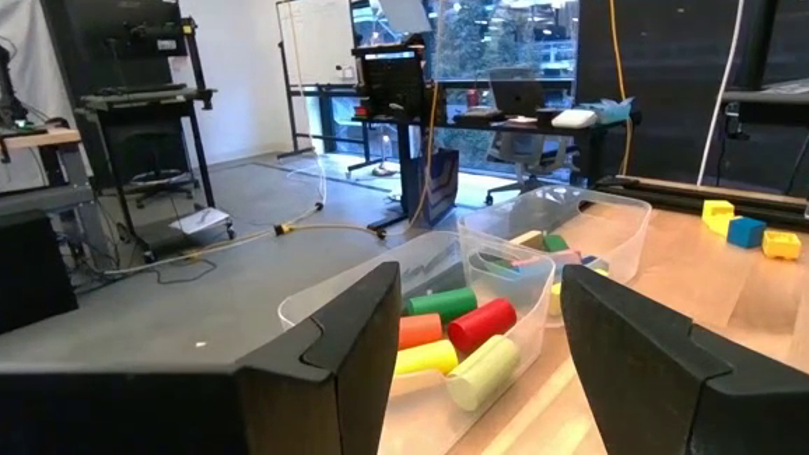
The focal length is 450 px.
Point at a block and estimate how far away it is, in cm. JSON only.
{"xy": [781, 245], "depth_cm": 53.1}
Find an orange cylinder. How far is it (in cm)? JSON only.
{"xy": [420, 328], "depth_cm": 37.8}
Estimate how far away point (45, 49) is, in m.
3.331
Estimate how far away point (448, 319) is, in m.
0.405
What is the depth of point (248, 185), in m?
4.256
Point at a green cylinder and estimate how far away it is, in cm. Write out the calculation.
Pixel: (451, 303)
Edges: (408, 314), (476, 300)
Size in pixels = sqrt((476 - 408)^2 + (314 - 300)^2) = 69 px
Real size ≈ 6.4 cm
Distance from the camera = focal length * real size / size in pixels = 450 * 6.4 / 69 = 41.7 cm
